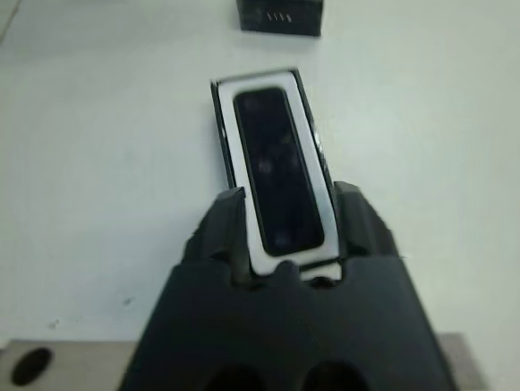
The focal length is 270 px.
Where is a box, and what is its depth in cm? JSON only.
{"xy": [277, 2], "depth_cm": 15.9}
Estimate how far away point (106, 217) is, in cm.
14.0
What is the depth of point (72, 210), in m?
0.140
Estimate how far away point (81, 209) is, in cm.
14.0
